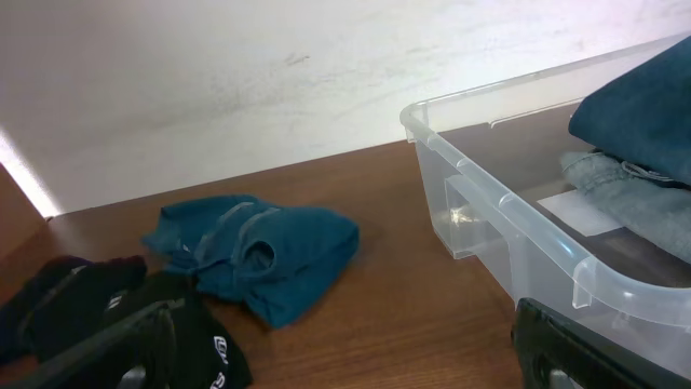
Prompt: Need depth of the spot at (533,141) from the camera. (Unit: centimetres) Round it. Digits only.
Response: 38

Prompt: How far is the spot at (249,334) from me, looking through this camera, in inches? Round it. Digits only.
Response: 13

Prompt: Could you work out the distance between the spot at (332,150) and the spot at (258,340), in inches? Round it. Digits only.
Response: 15

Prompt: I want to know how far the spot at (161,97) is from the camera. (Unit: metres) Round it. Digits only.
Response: 0.56

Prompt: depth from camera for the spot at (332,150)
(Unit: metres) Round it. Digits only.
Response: 0.63

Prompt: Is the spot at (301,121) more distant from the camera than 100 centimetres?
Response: nope

